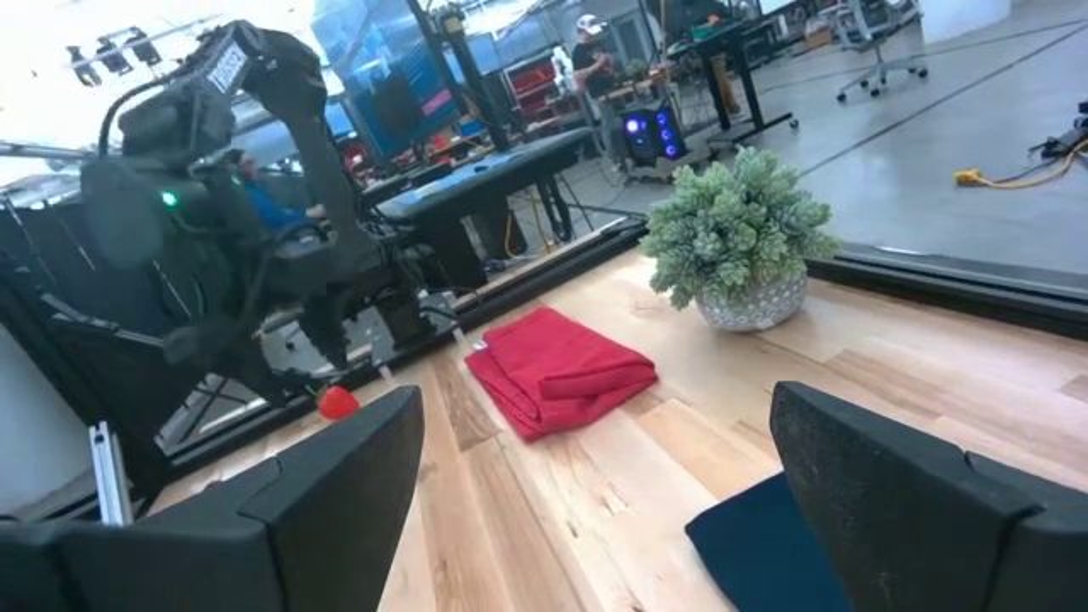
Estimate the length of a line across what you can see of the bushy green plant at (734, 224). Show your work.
Actual size ≈ 13.0 cm
Edges: (646, 253), (813, 200)
Size in the image = √((813 − 646)² + (253 − 200)²) = 175 px
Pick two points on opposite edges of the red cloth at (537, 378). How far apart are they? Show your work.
Actual size ≈ 12.4 cm
Edges: (497, 405), (602, 336)
Size in the image = √((602 − 497)² + (405 − 336)²) = 126 px
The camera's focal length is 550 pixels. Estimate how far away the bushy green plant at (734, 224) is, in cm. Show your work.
Distance from the camera = focal length × actual size / size in the image = 550 × 13.0 / 175 = 40.9 cm
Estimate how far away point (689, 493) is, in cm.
33.9
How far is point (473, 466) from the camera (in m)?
0.46
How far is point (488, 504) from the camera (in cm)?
40.7
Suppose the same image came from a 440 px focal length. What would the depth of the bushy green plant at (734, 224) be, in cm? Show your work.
Distance from the camera = focal length × actual size / size in the image = 440 × 13.0 / 175 = 32.7 cm
